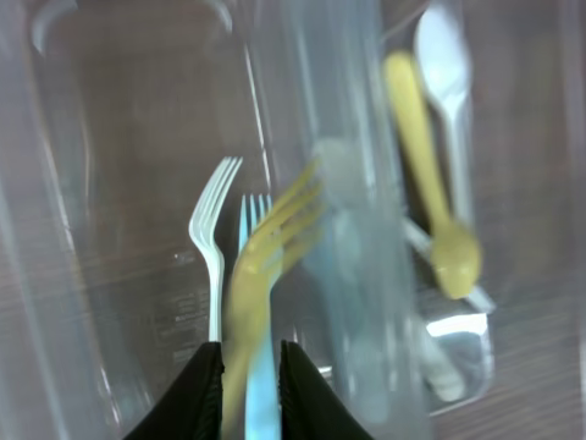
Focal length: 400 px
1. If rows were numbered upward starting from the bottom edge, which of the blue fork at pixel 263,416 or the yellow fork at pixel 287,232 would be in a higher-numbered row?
the yellow fork
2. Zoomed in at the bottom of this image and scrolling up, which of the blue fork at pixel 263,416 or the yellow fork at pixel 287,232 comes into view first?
the blue fork
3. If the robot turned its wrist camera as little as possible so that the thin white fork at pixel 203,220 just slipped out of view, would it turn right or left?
right
